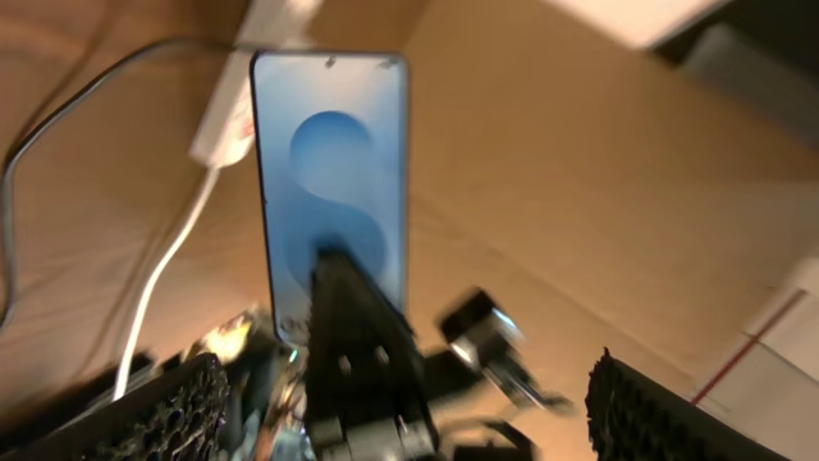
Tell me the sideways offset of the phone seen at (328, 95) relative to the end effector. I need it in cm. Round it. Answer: 4 cm to the left
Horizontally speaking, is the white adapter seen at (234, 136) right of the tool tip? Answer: Nope
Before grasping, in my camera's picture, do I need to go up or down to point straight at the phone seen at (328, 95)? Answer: Up
